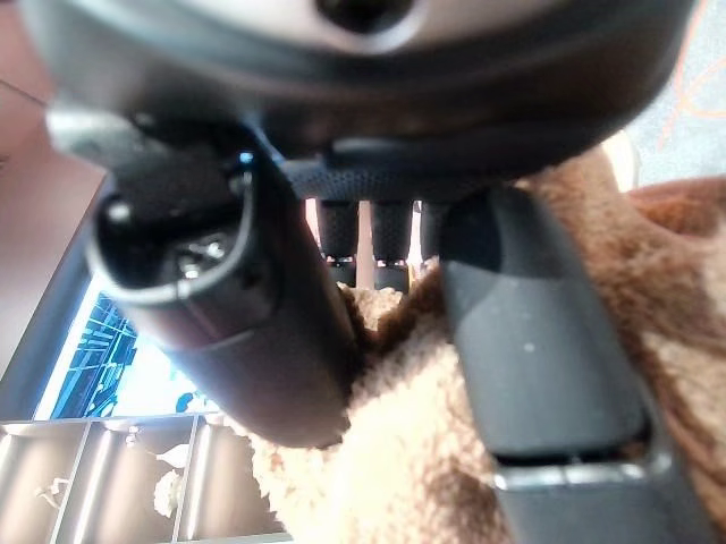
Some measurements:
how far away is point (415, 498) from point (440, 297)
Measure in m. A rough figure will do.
Point (440, 297) and point (415, 498) sit about 0.04 meters from each other.
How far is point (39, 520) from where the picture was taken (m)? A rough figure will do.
The image puts point (39, 520) at a depth of 0.78 meters.
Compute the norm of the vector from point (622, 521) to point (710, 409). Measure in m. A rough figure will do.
The distance from point (622, 521) to point (710, 409) is 0.03 meters.
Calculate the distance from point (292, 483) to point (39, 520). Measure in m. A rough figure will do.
The actual distance between point (292, 483) and point (39, 520) is close to 1.13 meters.
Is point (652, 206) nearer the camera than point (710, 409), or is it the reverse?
Weighing point (652, 206) against point (710, 409) for camera distance, the nearer is point (710, 409).
